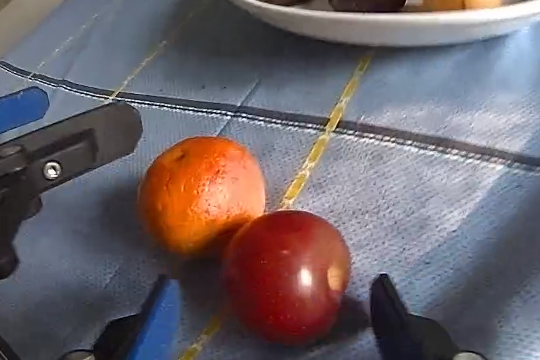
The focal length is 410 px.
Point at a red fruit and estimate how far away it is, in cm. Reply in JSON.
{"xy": [287, 276], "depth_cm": 11.0}
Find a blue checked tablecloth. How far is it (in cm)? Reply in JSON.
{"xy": [504, 206], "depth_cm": 13.2}
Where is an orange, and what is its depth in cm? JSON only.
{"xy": [201, 193], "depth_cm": 13.1}
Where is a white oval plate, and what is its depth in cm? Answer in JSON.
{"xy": [405, 23], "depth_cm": 15.6}
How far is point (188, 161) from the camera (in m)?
0.136
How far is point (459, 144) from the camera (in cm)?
15.6
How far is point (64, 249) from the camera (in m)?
0.180
